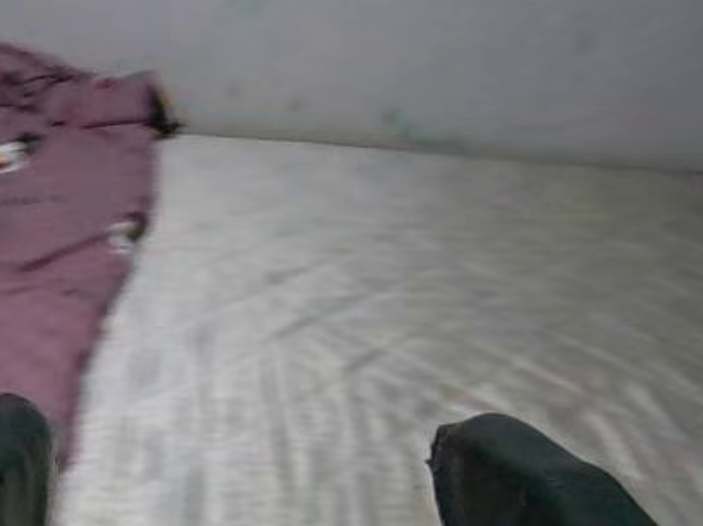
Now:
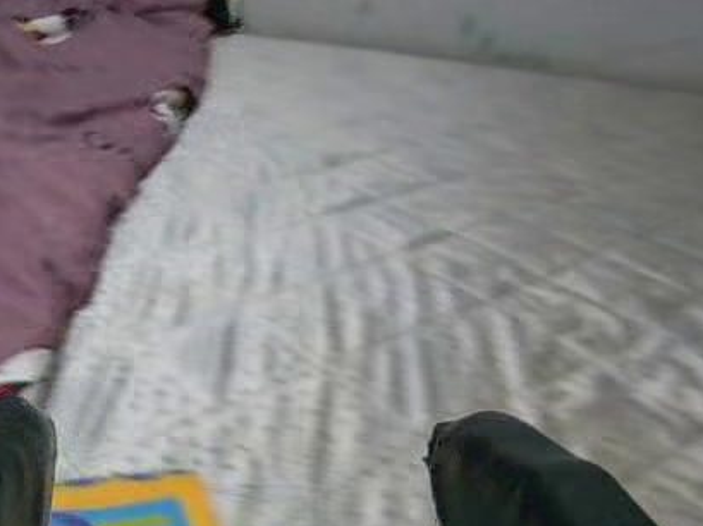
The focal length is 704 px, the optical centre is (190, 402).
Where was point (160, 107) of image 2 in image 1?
[116, 239]
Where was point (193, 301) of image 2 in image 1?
[161, 452]
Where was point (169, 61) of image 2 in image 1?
[119, 187]
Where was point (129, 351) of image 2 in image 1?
[110, 512]
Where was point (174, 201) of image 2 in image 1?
[136, 341]
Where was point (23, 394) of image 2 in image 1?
out of view
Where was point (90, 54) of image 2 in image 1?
[47, 182]
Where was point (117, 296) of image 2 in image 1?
[94, 454]
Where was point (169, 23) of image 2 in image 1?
[114, 137]
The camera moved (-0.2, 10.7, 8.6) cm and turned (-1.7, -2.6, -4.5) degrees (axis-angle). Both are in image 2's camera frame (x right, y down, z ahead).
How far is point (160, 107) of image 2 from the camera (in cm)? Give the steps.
Same point in image 1: (116, 239)
Lens distortion: small
Corrected for the turn = (116, 239) rotated by (1.7, 2.6, 4.5) degrees = (162, 213)
Shift in y = 213 − 107 = 106 px
Pixels from centre = 213 − 402 = -189 px
Depth = (focal length × move down − pixels from centre × move ahead) / shift = (704 × 10.7 − (-189) × 8.6) / 106 = (7532.8 − (-1625.4)) / 106 = 9158.2 / 106 = 86.4 cm
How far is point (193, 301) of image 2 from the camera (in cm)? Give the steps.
Same point in image 1: (161, 452)
Lens distortion: small
Corrected for the turn = (161, 452) rotated by (1.7, 2.6, 4.5) degrees = (190, 430)
Shift in y = 430 − 301 = 129 px
Pixels from centre = 430 − 402 = 28 px
Depth = (focal length × move down − pixels from centre × move ahead) / shift = (704 × 10.7 − 28 × 8.6) / 129 = (7532.8 − 240.8) / 129 = 7292 / 129 = 56.5 cm
